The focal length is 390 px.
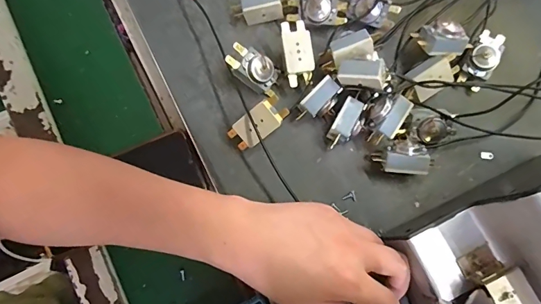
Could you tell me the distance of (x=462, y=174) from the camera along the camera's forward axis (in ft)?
1.22

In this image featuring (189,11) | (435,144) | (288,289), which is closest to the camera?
(288,289)

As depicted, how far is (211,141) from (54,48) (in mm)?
205

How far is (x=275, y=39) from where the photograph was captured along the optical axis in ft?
1.31

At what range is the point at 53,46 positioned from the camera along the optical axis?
1.355ft

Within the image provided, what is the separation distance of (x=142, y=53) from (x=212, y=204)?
0.22 meters

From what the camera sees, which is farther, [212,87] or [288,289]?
[212,87]

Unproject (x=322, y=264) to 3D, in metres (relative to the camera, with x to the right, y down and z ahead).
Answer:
(0.036, 0.077, 0.266)

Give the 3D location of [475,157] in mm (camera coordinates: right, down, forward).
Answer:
(199, 6, 374)

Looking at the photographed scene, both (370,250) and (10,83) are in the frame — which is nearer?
(370,250)

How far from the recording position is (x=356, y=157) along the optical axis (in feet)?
1.23

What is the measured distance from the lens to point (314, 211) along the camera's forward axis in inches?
11.56

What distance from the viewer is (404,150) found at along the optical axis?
34.9 cm

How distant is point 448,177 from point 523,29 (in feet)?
0.58

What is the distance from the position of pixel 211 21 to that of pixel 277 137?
0.14 metres

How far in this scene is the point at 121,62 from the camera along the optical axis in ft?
1.40

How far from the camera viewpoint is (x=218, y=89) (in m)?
0.39

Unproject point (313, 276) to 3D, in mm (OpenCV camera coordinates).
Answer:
(29, 85, 265)

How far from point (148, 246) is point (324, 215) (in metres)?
0.14

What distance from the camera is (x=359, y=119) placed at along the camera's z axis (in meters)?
0.36

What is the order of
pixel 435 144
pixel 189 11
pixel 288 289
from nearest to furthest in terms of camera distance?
pixel 288 289 → pixel 435 144 → pixel 189 11

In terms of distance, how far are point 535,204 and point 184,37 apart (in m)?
0.34

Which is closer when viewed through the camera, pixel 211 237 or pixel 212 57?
pixel 211 237
